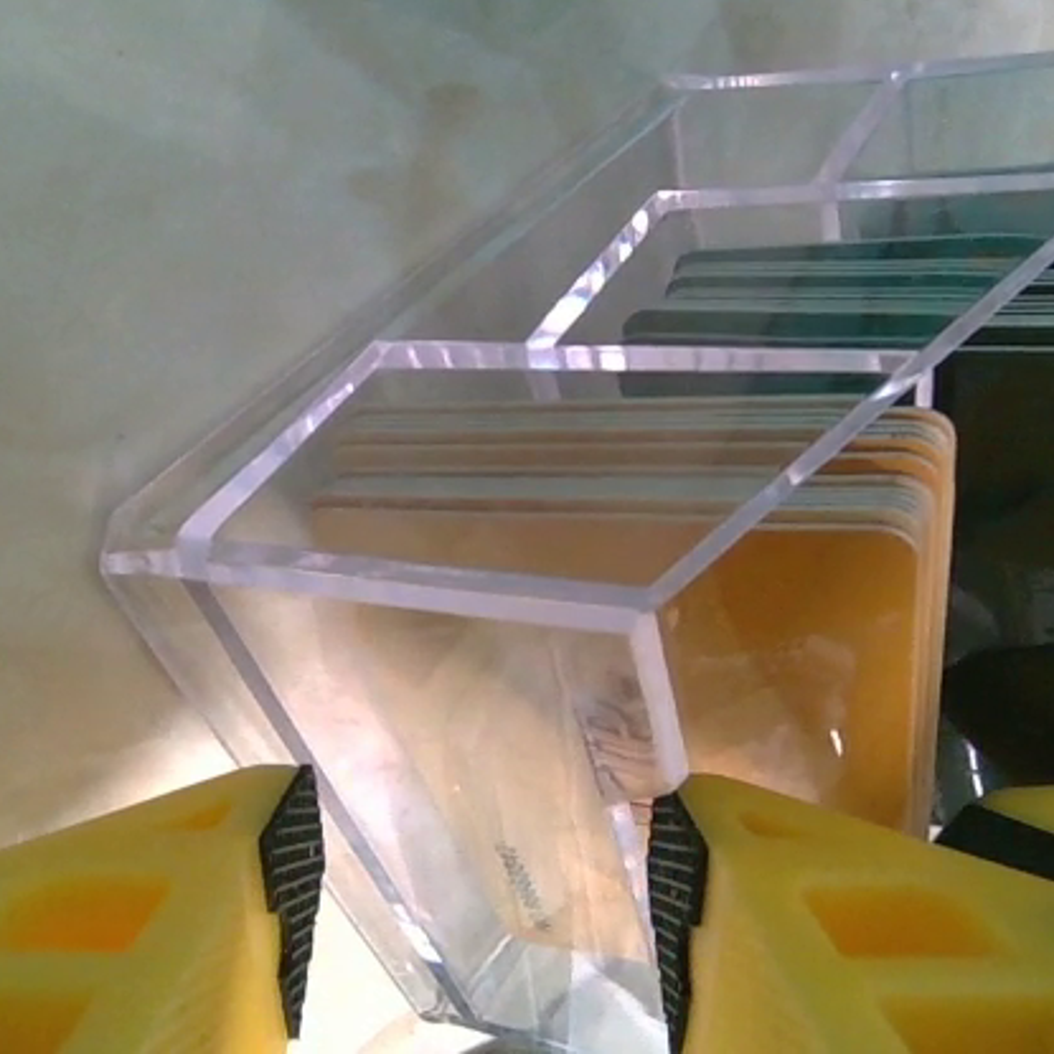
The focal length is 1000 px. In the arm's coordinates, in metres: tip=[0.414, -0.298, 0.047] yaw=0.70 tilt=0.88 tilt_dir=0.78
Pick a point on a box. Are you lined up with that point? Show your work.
Box: pixel (521, 570)
Where the gripper would land, going straight down: (423, 778)
Error right in the picture ≈ -0.002 m
Error up in the picture ≈ 0.029 m
Picture right, in the arm's axes = (cos(yaw), sin(yaw)) = (cos(0.70), sin(0.70)) = (0.765, 0.644)
Picture up, in the arm's axes = (-sin(yaw), cos(yaw)) = (-0.644, 0.765)
Move = error right · picture right + error up · picture up = -0.002 · (0.765, 0.644) + 0.029 · (-0.644, 0.765) = (-0.020, 0.021) m
New position = tip + move = (0.414, -0.298) + (-0.020, 0.021) = (0.394, -0.277) m
Distance to move = √((-0.020)² + 0.021²) = 0.029 m
Lined up (within 0.02 m)? 0.029 ≥ 0.02, so no
